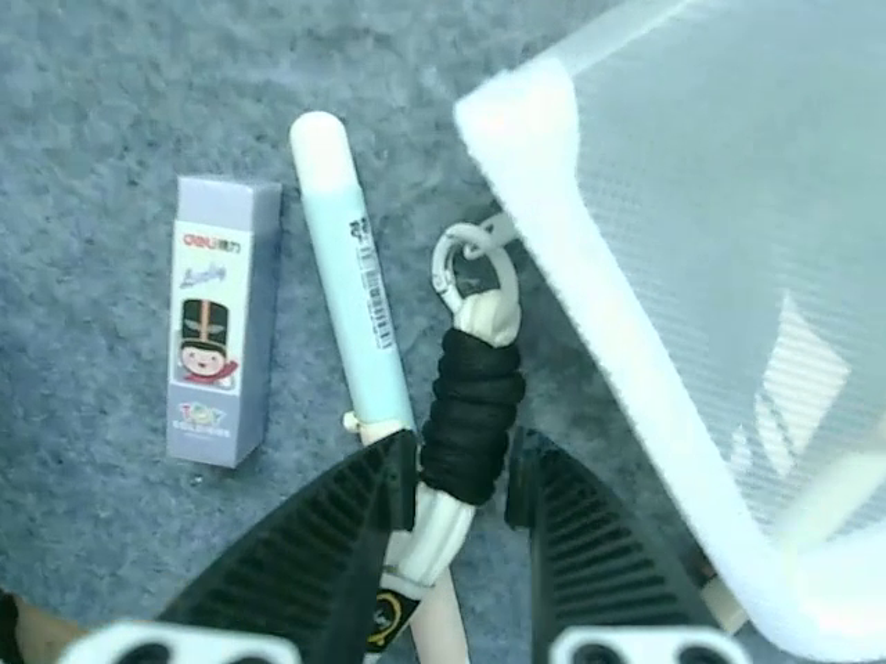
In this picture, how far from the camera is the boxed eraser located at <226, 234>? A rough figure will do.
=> Roughly 12 cm
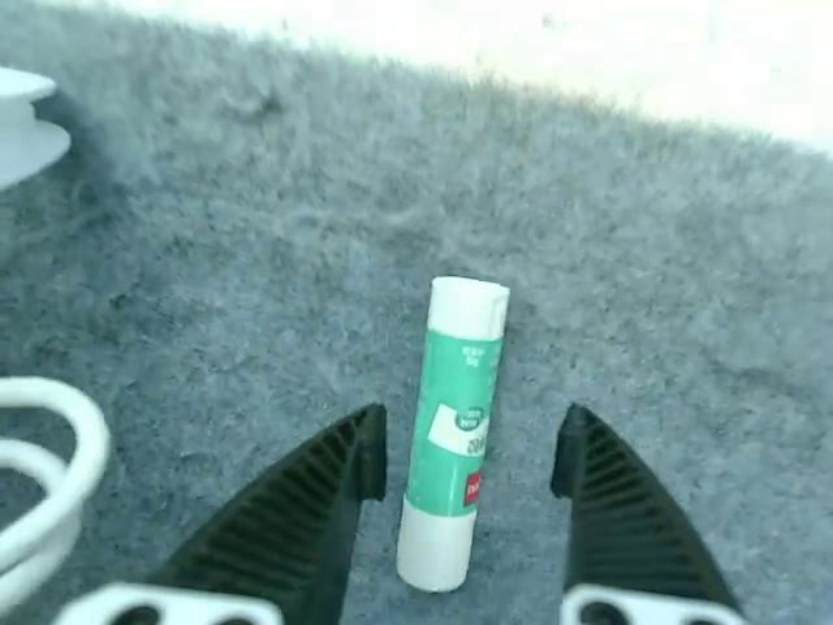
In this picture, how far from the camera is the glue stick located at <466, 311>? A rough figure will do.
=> Roughly 15 cm
